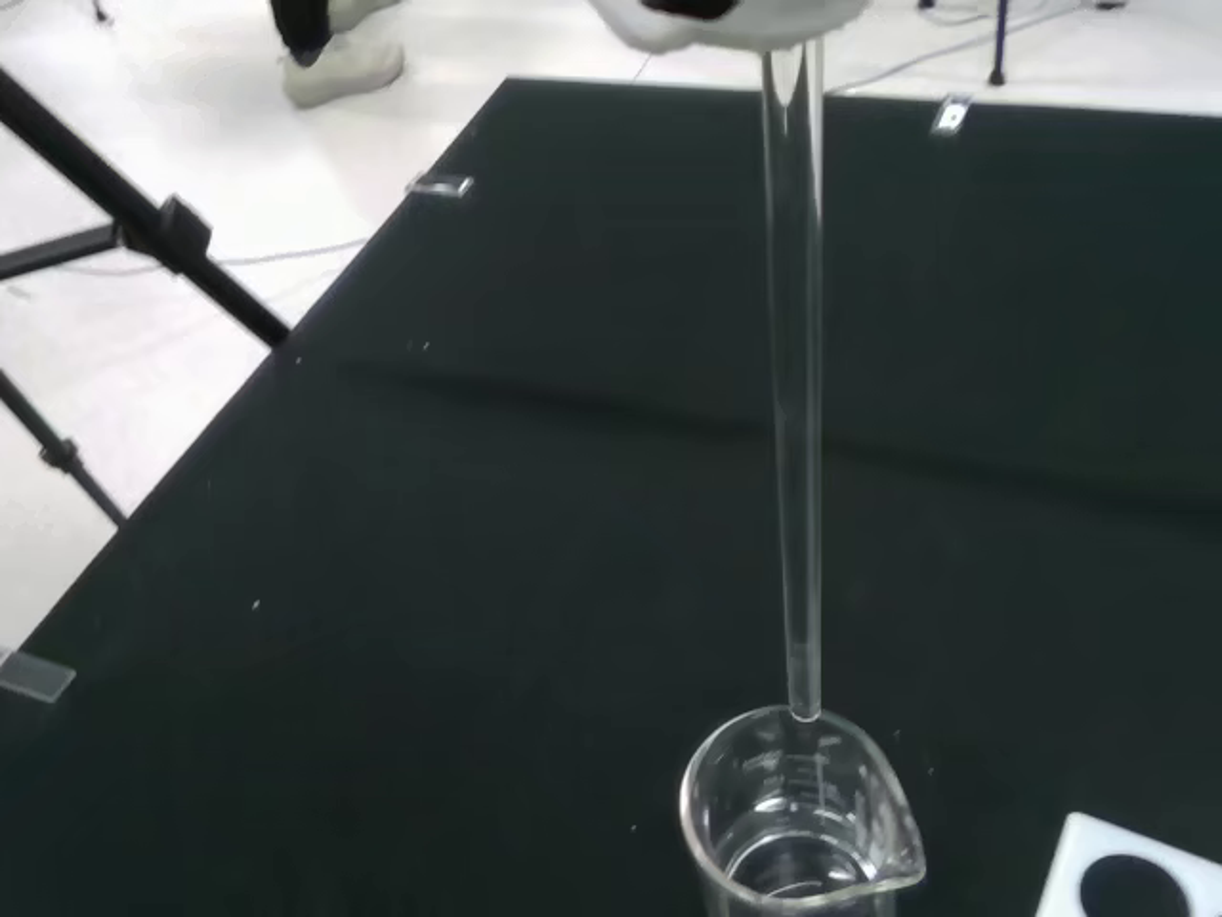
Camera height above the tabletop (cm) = 43.8
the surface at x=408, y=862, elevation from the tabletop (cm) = 0.0
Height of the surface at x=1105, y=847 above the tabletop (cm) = 8.8
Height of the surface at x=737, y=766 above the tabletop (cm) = 7.3
